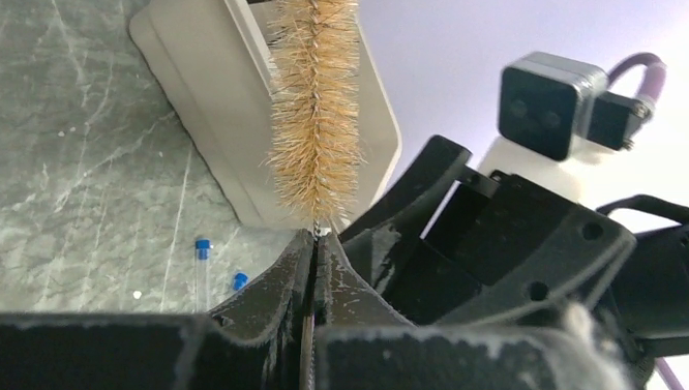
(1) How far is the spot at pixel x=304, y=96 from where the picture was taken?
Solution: 0.12 metres
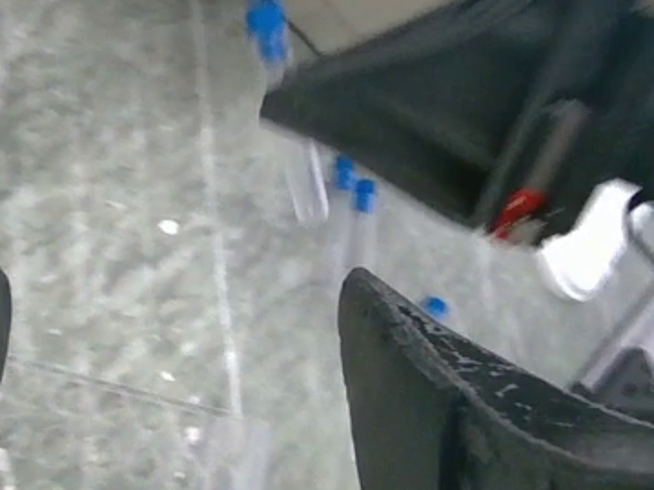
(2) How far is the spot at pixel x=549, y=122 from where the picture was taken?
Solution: 0.22 metres
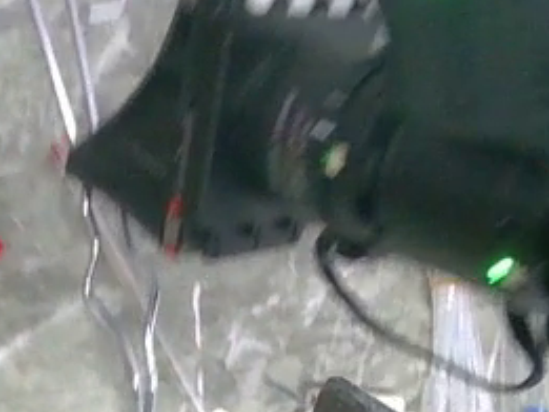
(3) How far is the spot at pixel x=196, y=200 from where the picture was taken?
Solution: 0.29 metres
